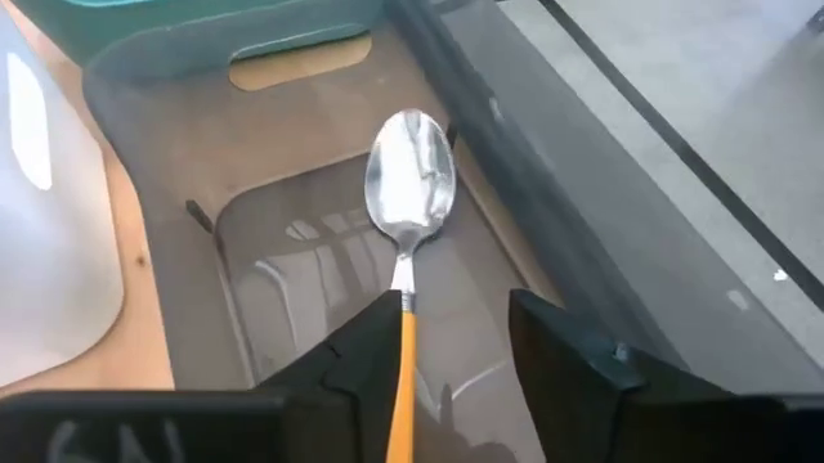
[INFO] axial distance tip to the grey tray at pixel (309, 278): 6.5 cm
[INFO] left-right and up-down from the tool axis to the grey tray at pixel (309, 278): left: 5.5 cm, down: 2.5 cm
